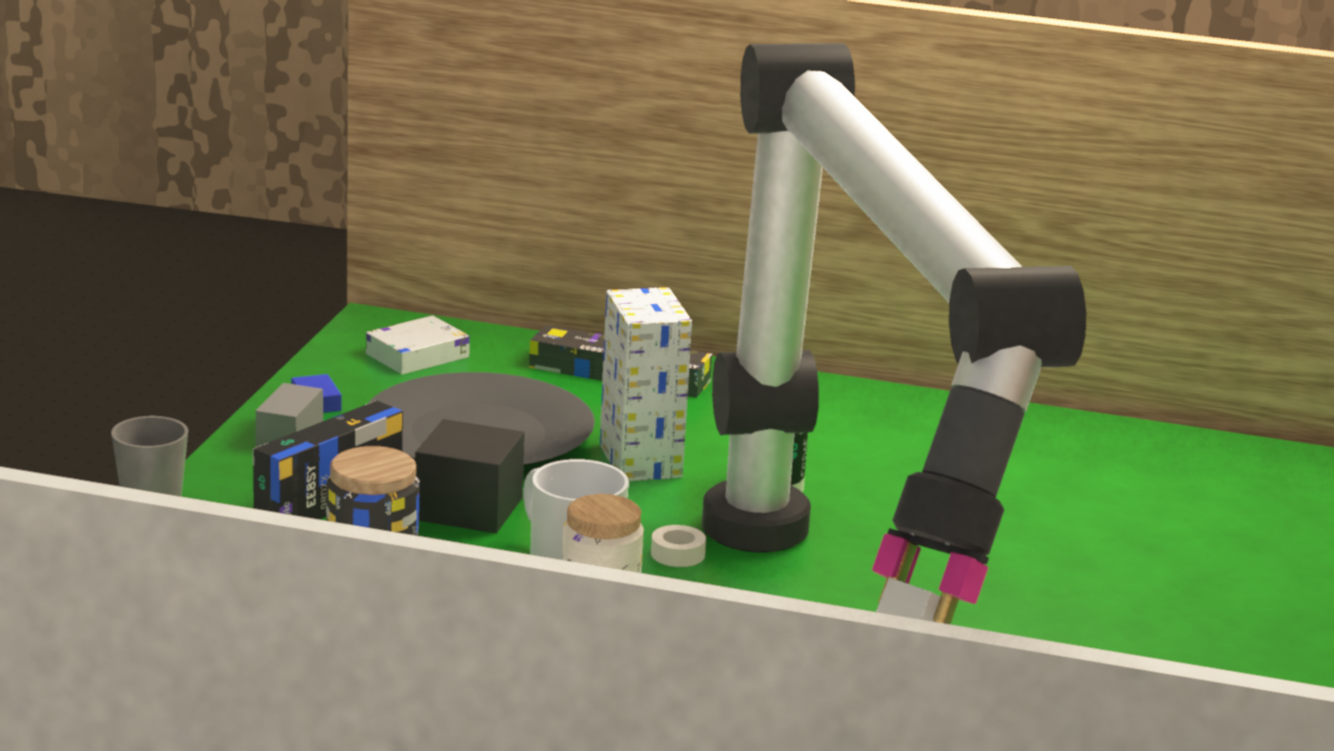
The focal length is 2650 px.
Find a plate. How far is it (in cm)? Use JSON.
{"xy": [494, 405], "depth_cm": 291.3}
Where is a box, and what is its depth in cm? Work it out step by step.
Position in the image: (417, 344)
Endpoints: (372, 356), (463, 333)
Size in the image = √((463 - 372)² + (356 - 333)²) = 94 px
Physical size ≈ 10.7 cm
Depth = focal length × physical size / size in the image = 2650 × 10.7 / 94 = 301.6 cm
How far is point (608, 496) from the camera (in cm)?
245.9
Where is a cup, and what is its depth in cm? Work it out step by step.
Position in the image: (151, 454)
Endpoints: (114, 451), (185, 458)
Size in the image = √((185 - 114)² + (458 - 451)²) = 71 px
Physical size ≈ 6.8 cm
Depth = focal length × physical size / size in the image = 2650 × 6.8 / 71 = 253.8 cm
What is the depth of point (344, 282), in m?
5.29
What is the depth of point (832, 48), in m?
2.44
